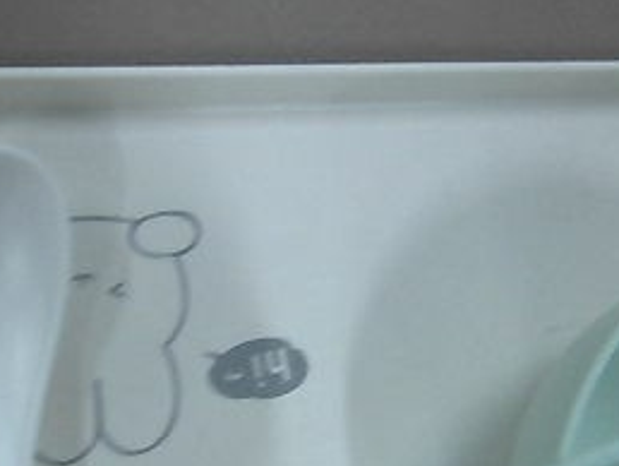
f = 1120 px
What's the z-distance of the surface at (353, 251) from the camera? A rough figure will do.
31 cm.
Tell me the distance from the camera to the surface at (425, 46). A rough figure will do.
32 cm.
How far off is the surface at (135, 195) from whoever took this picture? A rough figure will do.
29 cm.
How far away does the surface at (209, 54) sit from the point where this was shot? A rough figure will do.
30 cm.
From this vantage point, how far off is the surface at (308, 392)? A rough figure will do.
30 cm.
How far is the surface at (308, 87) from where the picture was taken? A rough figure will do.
31 cm.
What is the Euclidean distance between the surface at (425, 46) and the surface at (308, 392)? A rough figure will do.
10 cm.
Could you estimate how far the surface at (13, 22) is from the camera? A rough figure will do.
28 cm.
